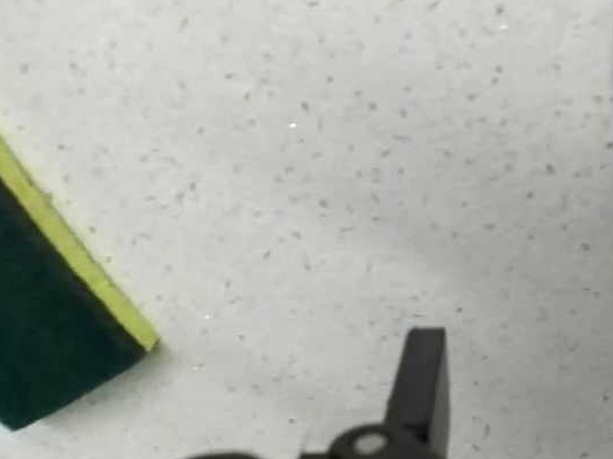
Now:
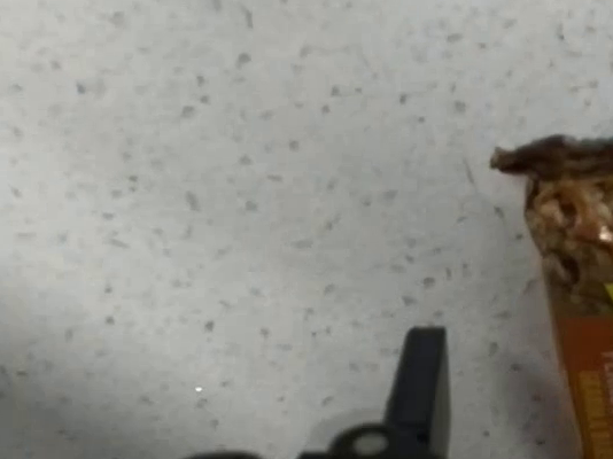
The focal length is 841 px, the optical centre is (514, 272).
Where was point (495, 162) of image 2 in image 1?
out of view
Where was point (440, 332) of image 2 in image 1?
on the gripper
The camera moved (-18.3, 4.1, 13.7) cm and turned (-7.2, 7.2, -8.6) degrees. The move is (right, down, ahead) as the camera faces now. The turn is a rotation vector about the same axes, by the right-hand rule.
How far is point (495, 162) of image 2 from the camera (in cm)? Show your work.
Same point in image 1: out of view, so can't triangulate
Depth: about 17.7 cm
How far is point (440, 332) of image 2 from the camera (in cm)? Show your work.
Same point in image 1: it moves with the camera, so can't triangulate
Depth: about 15.3 cm
